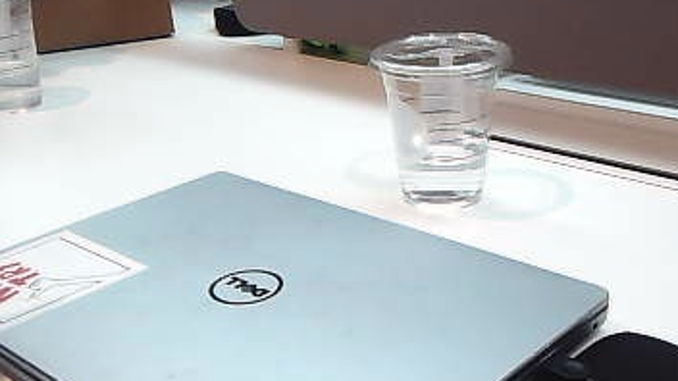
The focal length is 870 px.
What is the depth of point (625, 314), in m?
0.477
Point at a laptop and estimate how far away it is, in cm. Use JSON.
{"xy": [284, 351], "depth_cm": 42.1}
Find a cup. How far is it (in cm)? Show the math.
Location: (438, 77)
Edge pixels: (440, 33), (440, 204)
Size in the image = 204 − 33 = 171 px
Physical size ≈ 12.1 cm
Distance = focal length × physical size / size in the image = 870 × 12.1 / 171 = 61.6 cm
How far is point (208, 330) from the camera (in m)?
0.442
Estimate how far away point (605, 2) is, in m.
0.766
